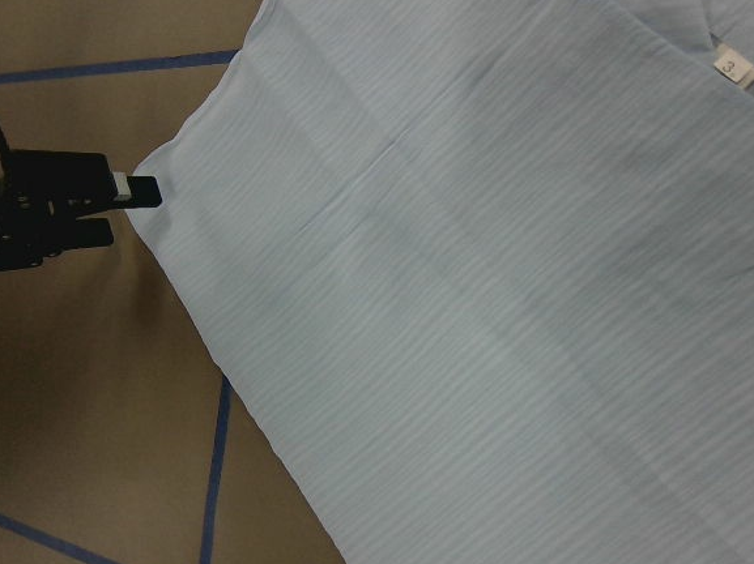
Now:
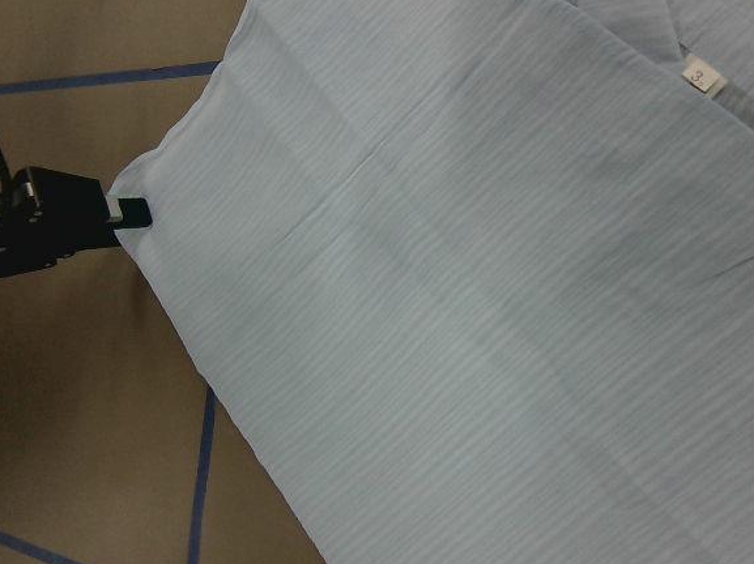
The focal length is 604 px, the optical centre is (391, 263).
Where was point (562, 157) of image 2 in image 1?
[588, 148]
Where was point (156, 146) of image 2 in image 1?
[174, 136]
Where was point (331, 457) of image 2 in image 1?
[348, 449]
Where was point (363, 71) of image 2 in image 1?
[385, 59]
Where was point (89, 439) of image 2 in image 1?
[102, 428]
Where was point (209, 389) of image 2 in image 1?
[225, 380]
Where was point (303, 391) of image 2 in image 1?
[320, 382]
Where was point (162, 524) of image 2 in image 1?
[175, 514]
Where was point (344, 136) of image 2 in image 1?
[364, 125]
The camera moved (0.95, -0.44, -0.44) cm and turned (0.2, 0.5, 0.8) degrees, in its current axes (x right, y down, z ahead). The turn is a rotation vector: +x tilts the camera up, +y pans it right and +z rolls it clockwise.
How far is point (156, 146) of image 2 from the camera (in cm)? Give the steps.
In image 1: (174, 136)
Lens distortion: small
Corrected for the turn = (174, 136) rotated by (-0.2, -0.5, -0.8) degrees = (166, 141)
Parallax in x = 166 - 156 = 10 px
Pixels from centre = 166 - 391 = -225 px
Depth = (focal length * move right - pixels from centre * move ahead) / parallax = (604 * 0.95 - (-225) * (-0.44)) / 10 = (573.8 - 99) / 10 = 474.8 / 10 = 47.5 cm
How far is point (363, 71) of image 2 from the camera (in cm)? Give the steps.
In image 1: (385, 59)
Lens distortion: small
Corrected for the turn = (385, 59) rotated by (-0.2, -0.5, -0.8) degrees = (377, 61)
Parallax in x = 377 - 363 = 14 px
Pixels from centre = 377 - 391 = -14 px
Depth = (focal length * move right - pixels from centre * move ahead) / parallax = (604 * 0.95 - (-14) * (-0.44)) / 14 = (573.8 - 6.16) / 14 = 567.64 / 14 = 40.5 cm
